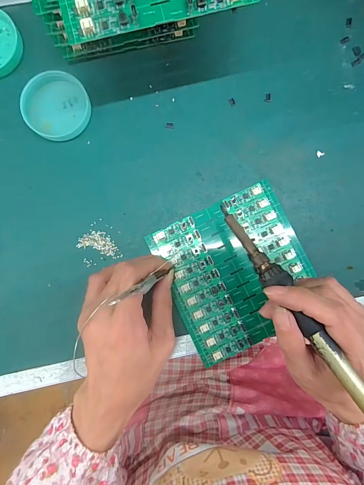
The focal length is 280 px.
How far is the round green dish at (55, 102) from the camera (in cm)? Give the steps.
Opposite edges: (19, 106), (91, 106)
Real span ≈ 7.1 cm
Apparent span = 91 - 19 = 72 px
Depth = focal length * real span / apparent span = 280 * 7.1 / 72 = 27.6 cm
